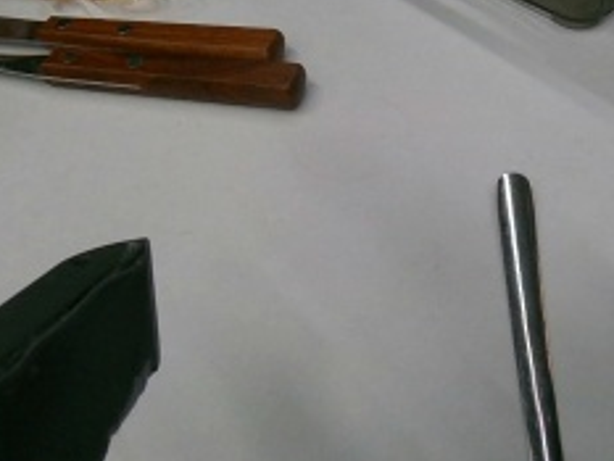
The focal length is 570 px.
(1) The spot at (193, 125) or the spot at (586, 238), farther from camera? Reply in plain English.
Solution: The spot at (193, 125) sits farther back.
(2) depth of the spot at (27, 98)
Reply in plain English.
Solution: That's 0.220 meters.
(3) Does the spot at (56, 9) lie beyond 0.1 meters of the camera?
Solution: yes
